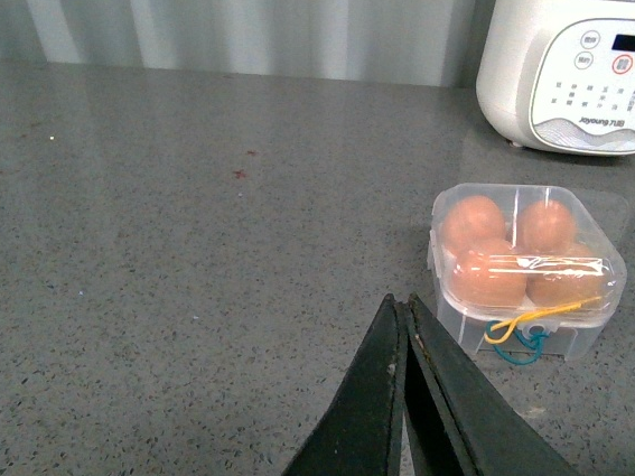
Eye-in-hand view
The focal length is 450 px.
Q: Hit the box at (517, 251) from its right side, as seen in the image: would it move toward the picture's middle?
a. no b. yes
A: b
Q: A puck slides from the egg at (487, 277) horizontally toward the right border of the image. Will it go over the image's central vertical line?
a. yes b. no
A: b
